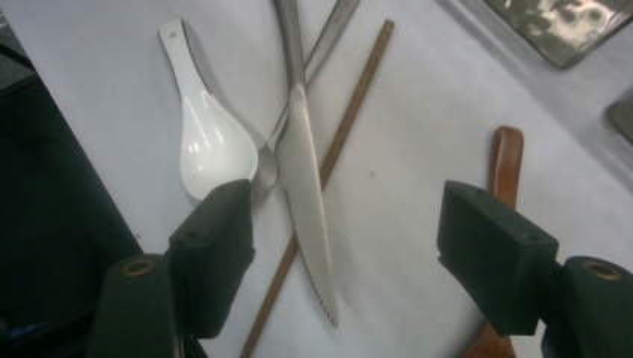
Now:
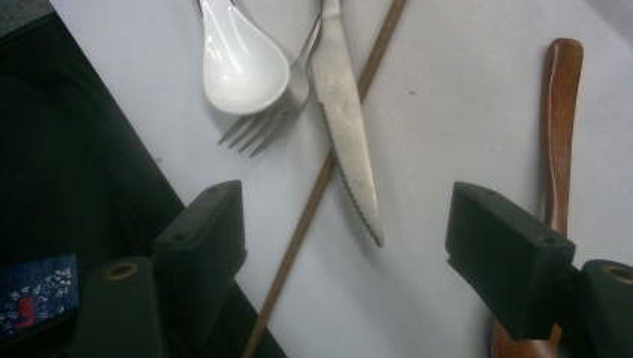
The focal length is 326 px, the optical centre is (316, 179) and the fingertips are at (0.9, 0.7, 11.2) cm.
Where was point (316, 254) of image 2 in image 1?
[280, 329]
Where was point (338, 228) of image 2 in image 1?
[300, 304]
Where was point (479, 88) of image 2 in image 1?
[433, 169]
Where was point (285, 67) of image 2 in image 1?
[254, 152]
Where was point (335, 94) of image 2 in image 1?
[299, 177]
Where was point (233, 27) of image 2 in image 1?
[208, 115]
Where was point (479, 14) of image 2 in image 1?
[434, 100]
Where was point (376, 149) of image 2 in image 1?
[338, 229]
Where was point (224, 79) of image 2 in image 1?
[200, 165]
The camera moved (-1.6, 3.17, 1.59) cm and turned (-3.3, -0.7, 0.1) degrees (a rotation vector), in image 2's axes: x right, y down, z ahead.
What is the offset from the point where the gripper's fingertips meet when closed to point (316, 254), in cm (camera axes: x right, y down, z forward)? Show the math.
Same point in image 1: (280, 329)
Lens distortion: small
Without the rotation = (280, 329) rotated by (3.3, 0.7, -0.1) degrees = (285, 307)
Disparity in y = 307 - 254 = 53 px
Pixels from centre = 307 - 179 = 128 px
Depth = (focal length × move down - pixels from centre × move ahead) / disparity = (326 × 3.17 - 128 × 1.59) / 53 = (1033.42 - 203.52) / 53 = 829.9 / 53 = 15.7 cm
Right of the camera = (x - centre x) × depth / focal length = (316 - 316) × 15.7 / 326 = 0.0 cm
Down from the camera = (y - centre y) × depth / focal length = (254 - 179) × 15.7 / 326 = 3.6 cm
From the fingertips = (right, down, depth) - fingertips = (0.0, 3.6, 15.7) - (0.9, 0.7, 11.2) = (-0.9, 2.9, 4.5) cm
Would closing now pinch that exact spot? no
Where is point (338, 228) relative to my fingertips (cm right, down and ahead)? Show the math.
Same point in image 1: (300, 304)
Lens distortion: small
Without the rotation = (300, 304) rotated by (3.3, 0.7, -0.1) degrees = (304, 283)
Disparity in y = 283 - 228 = 55 px
Pixels from centre = 283 - 179 = 104 px
Depth = (focal length × move down - pixels from centre × move ahead) / disparity = (326 × 3.17 - 104 × 1.59) / 55 = (1033.42 - 165.36) / 55 = 868.06 / 55 = 15.8 cm
Right of the camera = (x - centre x) × depth / focal length = (338 - 316) × 15.8 / 326 = 1.1 cm
Down from the camera = (y - centre y) × depth / focal length = (228 - 179) × 15.8 / 326 = 2.4 cm
From the fingertips = (right, down, depth) - fingertips = (1.1, 2.4, 15.8) - (0.9, 0.7, 11.2) = (0.2, 1.7, 4.6) cm
Would closing now pinch that exact spot? no
